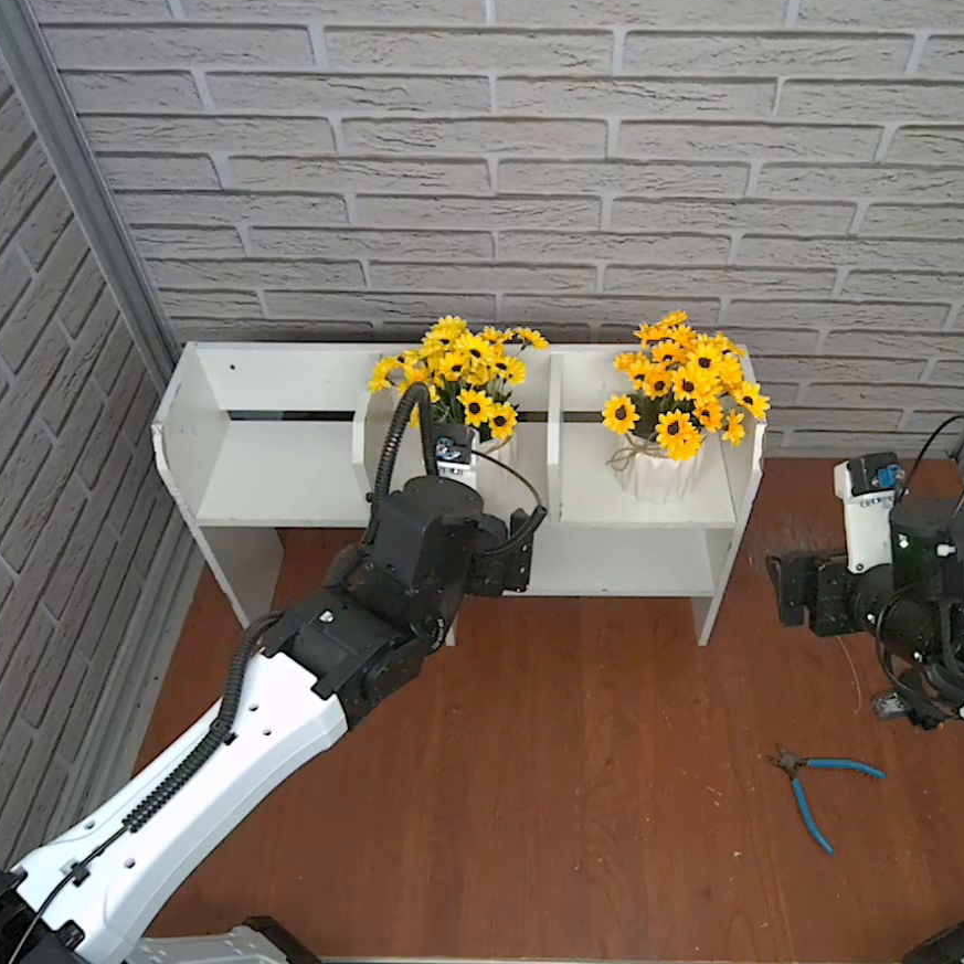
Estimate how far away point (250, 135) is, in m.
0.909
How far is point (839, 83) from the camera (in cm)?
86.1
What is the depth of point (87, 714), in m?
0.981
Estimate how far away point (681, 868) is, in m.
0.849
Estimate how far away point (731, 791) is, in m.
0.907
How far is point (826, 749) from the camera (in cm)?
93.6
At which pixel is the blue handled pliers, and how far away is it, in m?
(794, 766), 0.917 m
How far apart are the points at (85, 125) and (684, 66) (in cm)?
66.5
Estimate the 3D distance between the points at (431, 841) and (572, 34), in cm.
86.3
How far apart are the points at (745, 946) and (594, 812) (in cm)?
20.1
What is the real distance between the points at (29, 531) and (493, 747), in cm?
55.7
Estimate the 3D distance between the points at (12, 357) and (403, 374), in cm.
42.0
